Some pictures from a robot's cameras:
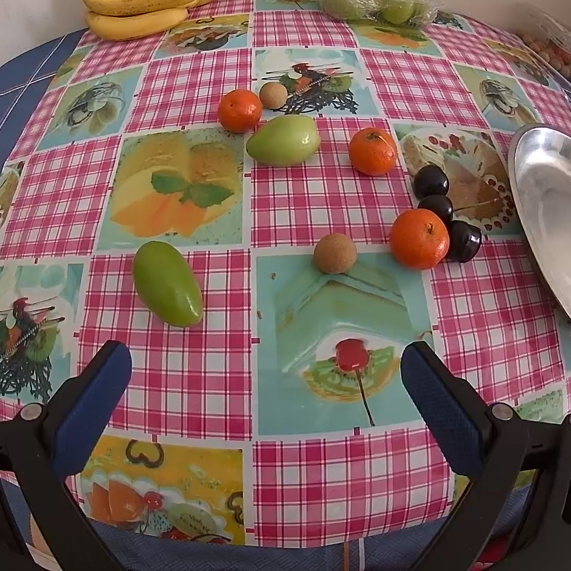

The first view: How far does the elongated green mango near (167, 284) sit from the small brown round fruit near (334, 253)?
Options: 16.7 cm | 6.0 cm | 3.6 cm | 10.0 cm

10.0 cm

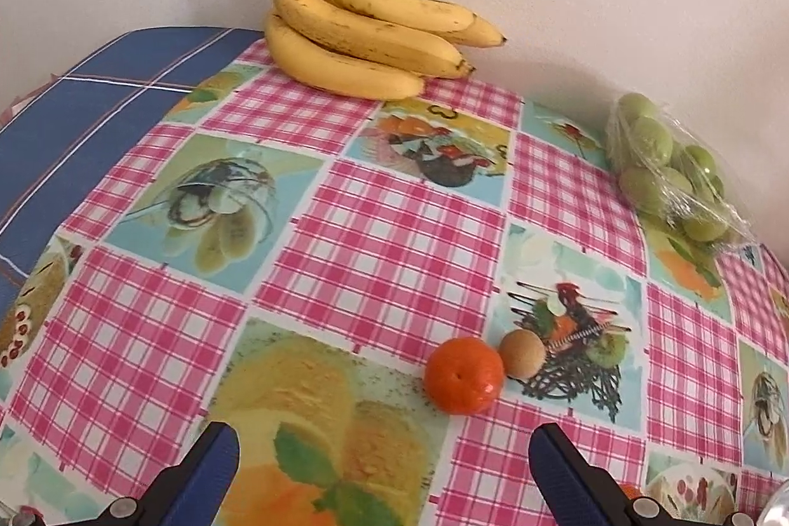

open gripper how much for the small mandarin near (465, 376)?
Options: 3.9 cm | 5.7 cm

3.9 cm

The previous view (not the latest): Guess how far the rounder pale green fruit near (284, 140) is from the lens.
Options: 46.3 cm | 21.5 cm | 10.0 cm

21.5 cm

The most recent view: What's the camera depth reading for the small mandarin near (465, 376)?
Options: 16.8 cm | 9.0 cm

16.8 cm

